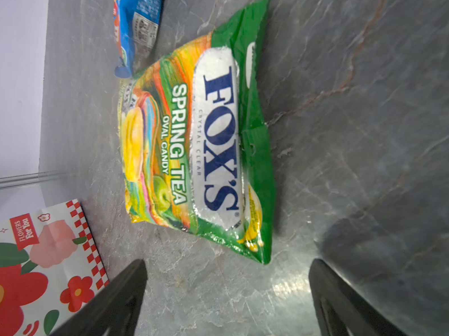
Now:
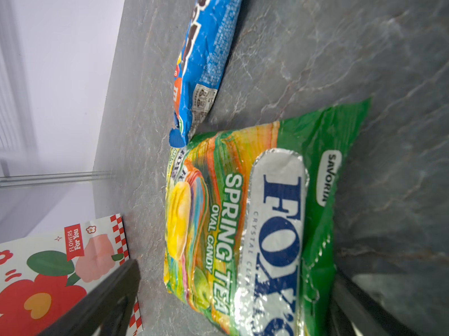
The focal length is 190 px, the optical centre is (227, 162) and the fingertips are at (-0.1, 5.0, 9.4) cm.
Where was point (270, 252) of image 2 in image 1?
[214, 136]
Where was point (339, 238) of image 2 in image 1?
[264, 115]
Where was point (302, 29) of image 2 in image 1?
out of view
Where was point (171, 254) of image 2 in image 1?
[130, 179]
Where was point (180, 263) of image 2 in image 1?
[139, 181]
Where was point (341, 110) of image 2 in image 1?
[255, 5]
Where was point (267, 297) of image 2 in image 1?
[214, 172]
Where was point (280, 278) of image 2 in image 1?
[223, 153]
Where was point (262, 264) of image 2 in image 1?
[208, 147]
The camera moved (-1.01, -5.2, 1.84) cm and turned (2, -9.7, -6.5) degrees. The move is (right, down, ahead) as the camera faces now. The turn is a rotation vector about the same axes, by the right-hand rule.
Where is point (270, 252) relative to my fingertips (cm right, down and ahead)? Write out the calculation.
In image 1: (214, 136)
Lens distortion: small
With the camera's turn undone = (214, 136) rotated by (-2, 9.7, 6.5) degrees = (249, 143)
Disparity in y = 143 - 252 = -109 px
Pixels from centre = 143 - 162 = -19 px
Depth = (focal length * move down - pixels from centre * move ahead) / disparity = (190 * (-5.2) - (-19) * 1.84) / (-109) = (-988 - (-34.96)) / (-109) = -953.04 / (-109) = 8.7 cm
Right of the camera: about 2.0 cm
Down from the camera: about 3.9 cm
From the fingertips = (right, down, depth) - fingertips = (2.0, 3.9, 8.7) - (-0.1, 5.0, 9.4) = (2.1, -1.1, -0.7) cm
Is that point where the fingertips would close? maybe
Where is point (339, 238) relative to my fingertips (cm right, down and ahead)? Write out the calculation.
In image 1: (264, 115)
Lens distortion: small
With the camera's turn undone = (264, 115) rotated by (-2, 9.7, 6.5) degrees = (303, 126)
Disparity in y = 126 - 238 = -112 px
Pixels from centre = 126 - 162 = -36 px
Depth = (focal length * move down - pixels from centre * move ahead) / disparity = (190 * (-5.2) - (-36) * 1.84) / (-112) = (-988 - (-66.24)) / (-112) = -921.76 / (-112) = 8.2 cm
Right of the camera: about 4.9 cm
Down from the camera: about 3.1 cm
From the fingertips = (right, down, depth) - fingertips = (4.9, 3.1, 8.2) - (-0.1, 5.0, 9.4) = (5.0, -1.9, -1.2) cm
Is that point where the fingertips would close? no
